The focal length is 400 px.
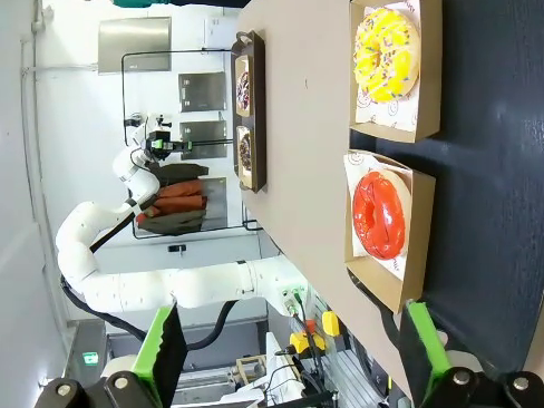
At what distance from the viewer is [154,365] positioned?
0.106 m

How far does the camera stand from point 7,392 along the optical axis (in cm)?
249.3

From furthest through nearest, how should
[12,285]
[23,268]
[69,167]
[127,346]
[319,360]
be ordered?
[127,346], [69,167], [23,268], [12,285], [319,360]

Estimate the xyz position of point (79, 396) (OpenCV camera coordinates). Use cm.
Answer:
(-5.1, 5.1, 9.0)

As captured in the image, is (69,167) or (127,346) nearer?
(69,167)

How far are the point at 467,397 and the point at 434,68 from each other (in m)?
0.303

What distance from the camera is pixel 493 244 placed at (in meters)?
0.287

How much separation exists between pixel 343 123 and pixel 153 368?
1.587 ft

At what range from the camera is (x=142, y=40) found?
3.967 meters

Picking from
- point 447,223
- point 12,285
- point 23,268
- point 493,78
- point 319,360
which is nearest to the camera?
point 493,78

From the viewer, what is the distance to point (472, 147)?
0.301 meters

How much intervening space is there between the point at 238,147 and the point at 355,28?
2.227ft

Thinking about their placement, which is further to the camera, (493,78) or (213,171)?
(213,171)

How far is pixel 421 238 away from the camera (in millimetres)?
358

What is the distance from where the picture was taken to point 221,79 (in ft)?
14.097

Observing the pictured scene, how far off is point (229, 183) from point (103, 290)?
3611 millimetres

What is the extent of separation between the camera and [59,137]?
157.15 inches

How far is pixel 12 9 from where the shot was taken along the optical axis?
296.4cm

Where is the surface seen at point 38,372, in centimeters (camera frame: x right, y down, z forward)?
(-229.5, 165.2, 326.4)

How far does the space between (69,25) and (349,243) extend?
443.8cm

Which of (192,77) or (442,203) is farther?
(192,77)

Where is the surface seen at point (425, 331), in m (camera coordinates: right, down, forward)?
(0.045, 0.038, 0.110)

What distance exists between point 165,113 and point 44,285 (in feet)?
7.657
